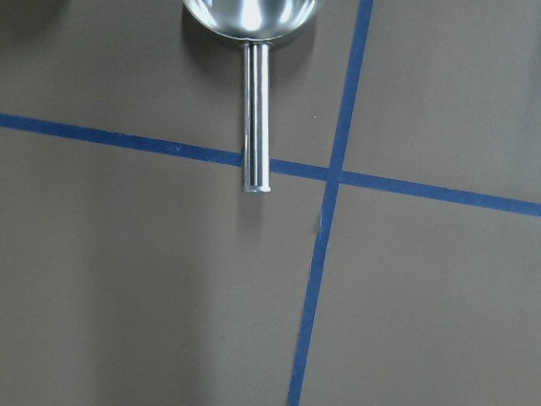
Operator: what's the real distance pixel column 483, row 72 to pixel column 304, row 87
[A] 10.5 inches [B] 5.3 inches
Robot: B
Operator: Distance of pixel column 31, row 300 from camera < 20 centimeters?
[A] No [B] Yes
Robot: A
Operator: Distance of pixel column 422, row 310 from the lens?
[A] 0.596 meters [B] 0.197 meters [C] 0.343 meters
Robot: C
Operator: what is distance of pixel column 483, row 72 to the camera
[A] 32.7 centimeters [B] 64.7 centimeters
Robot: A
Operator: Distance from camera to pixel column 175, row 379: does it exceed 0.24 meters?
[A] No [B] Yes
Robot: B
